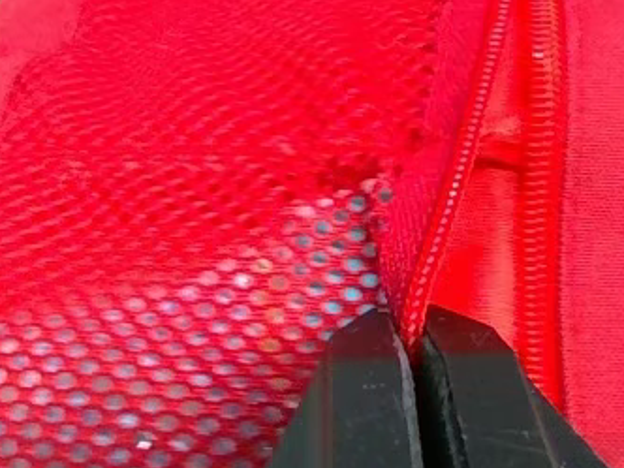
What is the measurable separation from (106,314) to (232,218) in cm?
2.3

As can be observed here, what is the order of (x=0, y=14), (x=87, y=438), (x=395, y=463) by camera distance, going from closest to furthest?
1. (x=395, y=463)
2. (x=87, y=438)
3. (x=0, y=14)

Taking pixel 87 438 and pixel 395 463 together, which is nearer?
pixel 395 463

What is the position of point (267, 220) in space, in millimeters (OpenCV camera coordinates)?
(-6, -2, 109)

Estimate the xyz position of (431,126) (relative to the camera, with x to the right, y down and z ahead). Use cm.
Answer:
(1.7, -1.6, 10.8)

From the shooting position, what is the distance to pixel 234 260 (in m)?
0.107

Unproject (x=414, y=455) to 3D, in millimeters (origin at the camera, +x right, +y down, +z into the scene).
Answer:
(9, 19, 62)

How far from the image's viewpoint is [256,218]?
0.110m

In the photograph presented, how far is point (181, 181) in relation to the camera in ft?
0.381

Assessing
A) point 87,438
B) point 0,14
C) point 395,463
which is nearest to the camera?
point 395,463

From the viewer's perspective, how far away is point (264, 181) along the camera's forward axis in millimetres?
112

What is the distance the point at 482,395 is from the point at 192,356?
4.6 centimetres

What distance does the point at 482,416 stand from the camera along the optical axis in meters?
0.066

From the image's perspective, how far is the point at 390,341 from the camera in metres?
0.076

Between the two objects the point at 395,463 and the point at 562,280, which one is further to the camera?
the point at 562,280

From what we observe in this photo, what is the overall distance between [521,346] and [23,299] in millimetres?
73

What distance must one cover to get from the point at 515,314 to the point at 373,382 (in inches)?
1.63

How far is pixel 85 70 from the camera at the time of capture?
0.465 ft

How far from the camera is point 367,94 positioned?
11.5 cm

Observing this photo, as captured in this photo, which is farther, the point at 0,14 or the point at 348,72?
the point at 0,14

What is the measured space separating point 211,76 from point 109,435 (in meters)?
0.063

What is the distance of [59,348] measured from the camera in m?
0.105
